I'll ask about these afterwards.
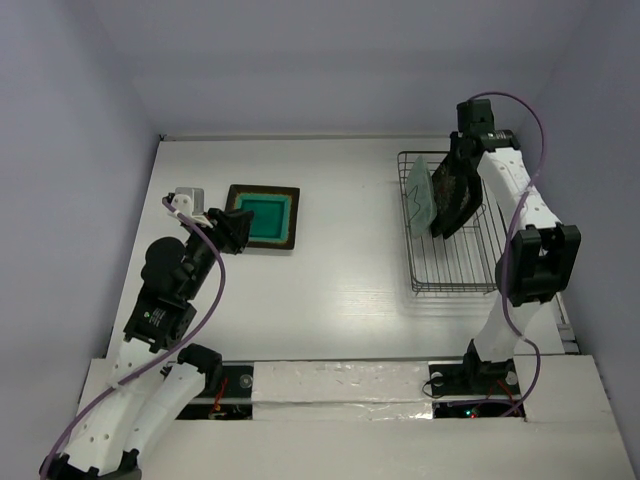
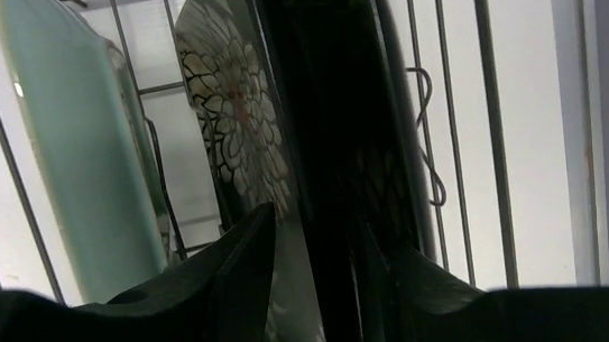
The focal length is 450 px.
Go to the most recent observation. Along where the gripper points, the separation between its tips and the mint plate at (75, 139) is 23 mm.
